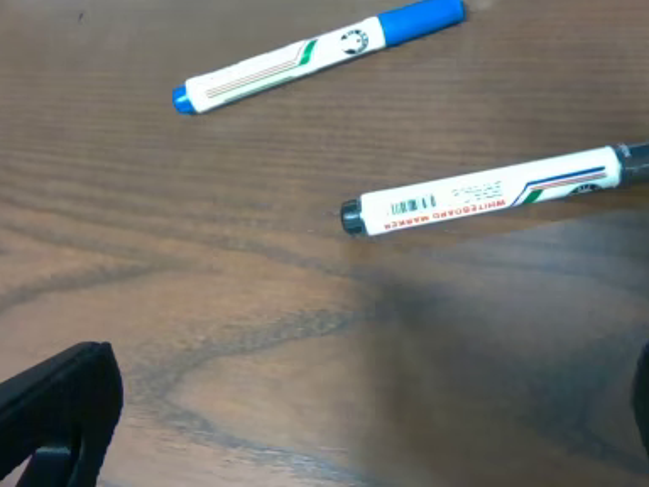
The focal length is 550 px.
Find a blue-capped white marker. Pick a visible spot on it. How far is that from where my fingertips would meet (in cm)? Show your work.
Where the fingertips would meet: pixel (369, 381), depth ≈ 9.5 cm
Blue-capped white marker: pixel (396, 27), depth ≈ 24.8 cm
Forward = object depth − fingertip depth = 24.8 − 9.5 = 15.3 cm
Right of the fingertips ≈ 1.2 cm
Down from the fingertips ≈ -10.4 cm
Distance = √(forward² + right² + down²) = √(15.3² + 1.2² + (-10.4)²) = 18.5 cm
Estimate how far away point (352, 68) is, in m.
0.26
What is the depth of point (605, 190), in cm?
20.3
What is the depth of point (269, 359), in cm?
19.5
